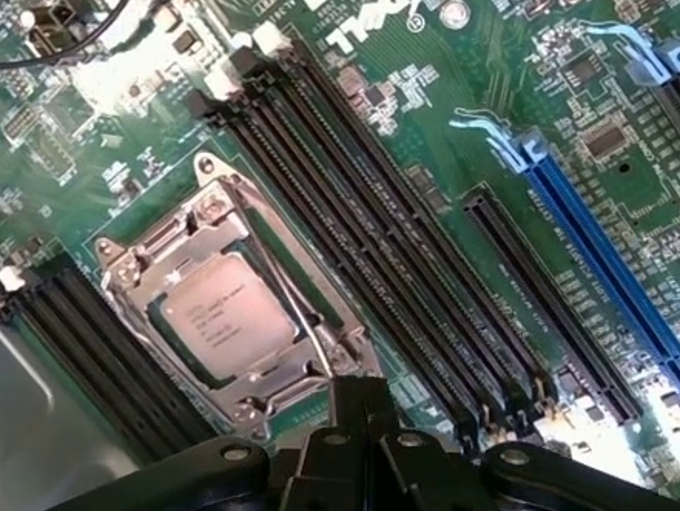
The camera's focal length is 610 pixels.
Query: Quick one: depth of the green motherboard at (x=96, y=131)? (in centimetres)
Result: 21.3
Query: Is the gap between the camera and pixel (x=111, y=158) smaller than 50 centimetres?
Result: Yes.
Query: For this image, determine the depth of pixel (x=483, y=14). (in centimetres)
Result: 17.4
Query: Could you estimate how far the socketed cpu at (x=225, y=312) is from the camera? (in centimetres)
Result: 21.9
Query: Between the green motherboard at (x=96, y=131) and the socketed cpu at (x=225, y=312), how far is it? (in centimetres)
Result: 8.0
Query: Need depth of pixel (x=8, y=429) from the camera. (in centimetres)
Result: 23.2
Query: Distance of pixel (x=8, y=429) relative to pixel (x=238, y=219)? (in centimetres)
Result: 12.7
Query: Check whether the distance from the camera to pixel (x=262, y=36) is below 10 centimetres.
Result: No.
